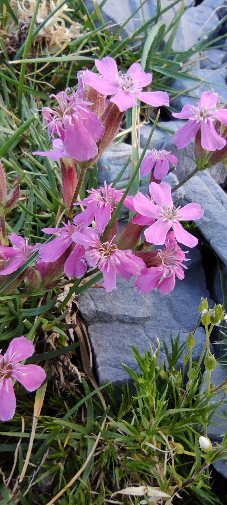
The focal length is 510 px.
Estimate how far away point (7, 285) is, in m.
0.178
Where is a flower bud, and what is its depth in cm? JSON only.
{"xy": [68, 181], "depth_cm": 18.0}
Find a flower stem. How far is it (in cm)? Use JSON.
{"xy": [78, 186], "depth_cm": 17.4}
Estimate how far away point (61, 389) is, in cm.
20.8
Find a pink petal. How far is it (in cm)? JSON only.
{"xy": [78, 140], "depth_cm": 14.7}
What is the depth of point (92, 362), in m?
0.213
